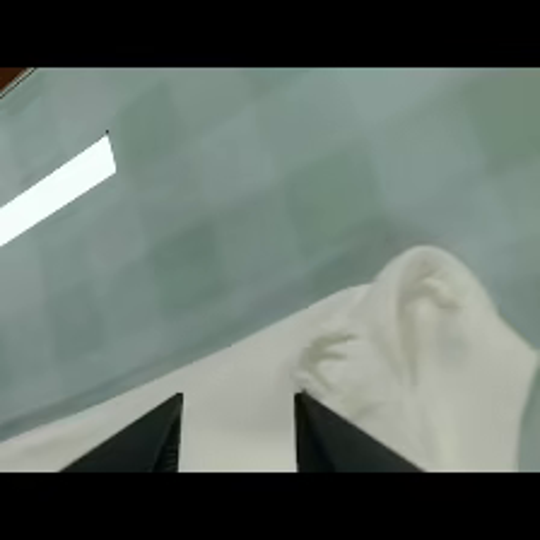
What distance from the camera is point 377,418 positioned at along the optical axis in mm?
225

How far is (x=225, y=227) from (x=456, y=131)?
0.357ft

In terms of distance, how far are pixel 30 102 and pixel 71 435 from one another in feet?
0.665

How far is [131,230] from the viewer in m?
0.296

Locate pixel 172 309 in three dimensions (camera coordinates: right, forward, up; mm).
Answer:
(-31, 280, -5)

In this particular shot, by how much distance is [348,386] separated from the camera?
231 millimetres

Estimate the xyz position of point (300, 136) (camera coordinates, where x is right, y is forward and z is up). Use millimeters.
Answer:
(30, 249, 74)

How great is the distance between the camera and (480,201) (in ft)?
0.692

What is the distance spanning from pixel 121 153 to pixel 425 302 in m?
0.180

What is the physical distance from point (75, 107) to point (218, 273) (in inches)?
5.53

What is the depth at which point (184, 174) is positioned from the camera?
0.920 feet

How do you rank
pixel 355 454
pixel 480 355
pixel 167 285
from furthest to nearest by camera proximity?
pixel 167 285, pixel 480 355, pixel 355 454

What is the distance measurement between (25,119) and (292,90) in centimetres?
18.0

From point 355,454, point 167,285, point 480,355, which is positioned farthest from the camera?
point 167,285

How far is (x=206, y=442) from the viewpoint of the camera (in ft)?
0.875

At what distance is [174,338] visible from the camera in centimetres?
27.9

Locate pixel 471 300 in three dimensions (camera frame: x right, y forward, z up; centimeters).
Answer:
(9.0, 21.0, 0.0)

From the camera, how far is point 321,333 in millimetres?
238

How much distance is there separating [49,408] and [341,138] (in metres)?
0.218

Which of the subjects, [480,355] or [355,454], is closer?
[355,454]

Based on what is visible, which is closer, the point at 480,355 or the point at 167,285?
the point at 480,355

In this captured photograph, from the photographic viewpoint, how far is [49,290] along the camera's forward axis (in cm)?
32.4
